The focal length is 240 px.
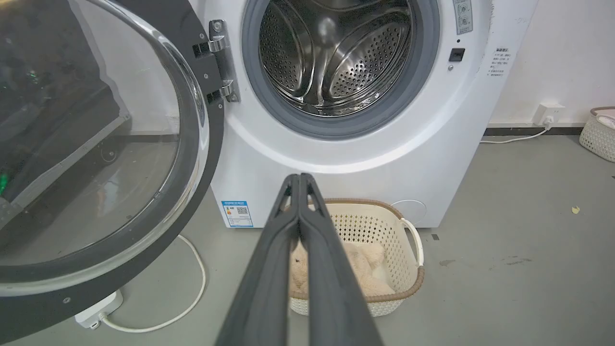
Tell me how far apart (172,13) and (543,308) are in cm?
91.8

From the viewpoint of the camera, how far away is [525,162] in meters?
0.918

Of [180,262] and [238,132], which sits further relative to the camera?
[180,262]

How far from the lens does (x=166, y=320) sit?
528 millimetres

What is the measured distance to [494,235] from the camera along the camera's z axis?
26.21 inches

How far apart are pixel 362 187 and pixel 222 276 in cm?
42.6

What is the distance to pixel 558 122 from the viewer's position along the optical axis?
1009 millimetres

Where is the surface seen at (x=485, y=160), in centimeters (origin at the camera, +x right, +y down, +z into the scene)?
(73.7, -2.6, 94.0)

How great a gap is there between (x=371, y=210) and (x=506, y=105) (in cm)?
89.8

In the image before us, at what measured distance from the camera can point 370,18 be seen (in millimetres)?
642

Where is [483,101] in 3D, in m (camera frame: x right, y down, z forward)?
(0.331, -0.124, 0.428)

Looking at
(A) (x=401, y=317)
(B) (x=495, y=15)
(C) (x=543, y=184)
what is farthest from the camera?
(C) (x=543, y=184)

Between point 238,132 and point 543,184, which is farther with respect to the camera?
point 543,184

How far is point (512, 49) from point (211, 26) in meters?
0.504

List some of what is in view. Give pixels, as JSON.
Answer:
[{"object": "door", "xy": [96, 144]}]

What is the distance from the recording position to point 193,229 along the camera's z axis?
73.5 cm

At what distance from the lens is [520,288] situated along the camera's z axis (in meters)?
0.544

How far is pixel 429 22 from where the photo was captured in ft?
1.221
